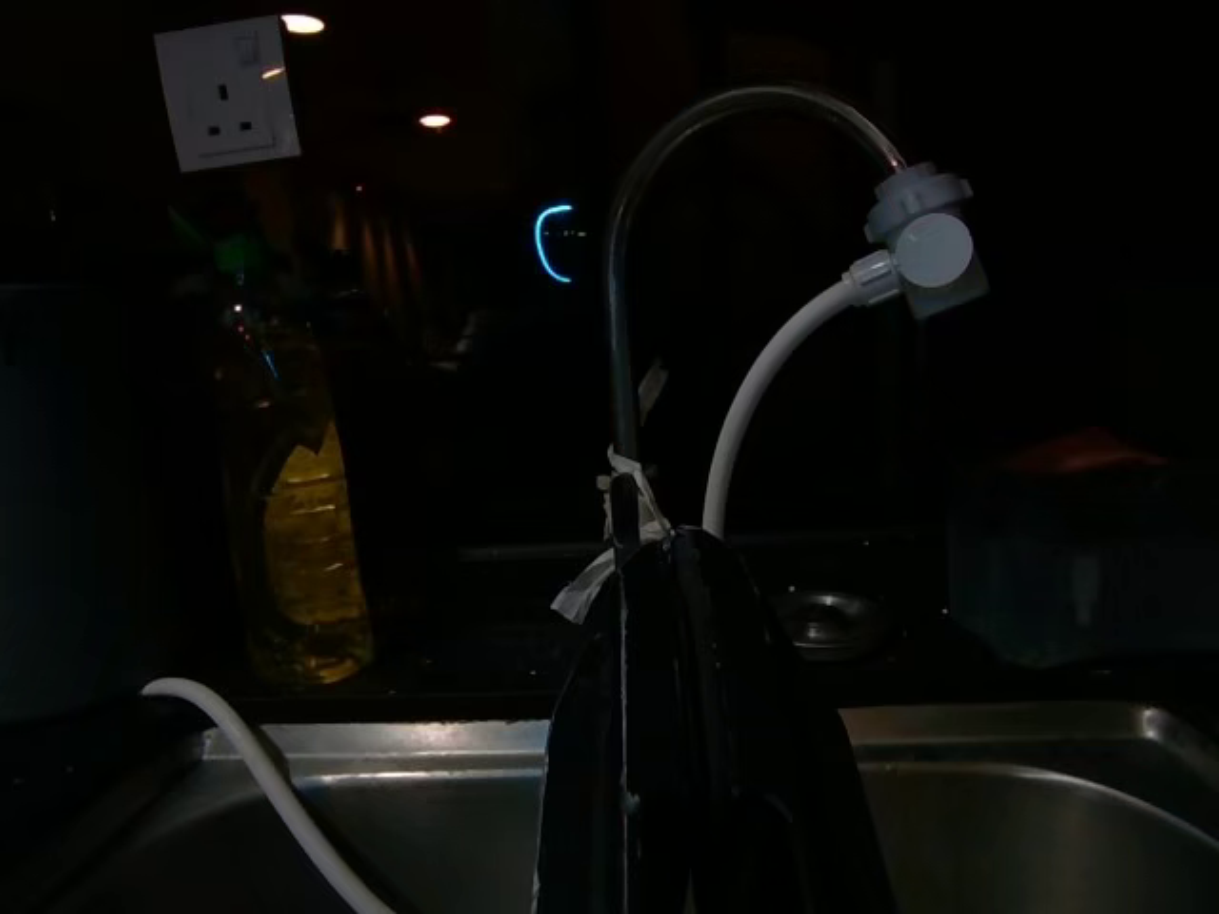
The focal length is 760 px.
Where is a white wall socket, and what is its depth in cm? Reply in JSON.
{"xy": [221, 71], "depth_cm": 45.8}
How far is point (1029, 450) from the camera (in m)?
0.424
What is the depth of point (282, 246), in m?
0.477
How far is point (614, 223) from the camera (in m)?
0.401
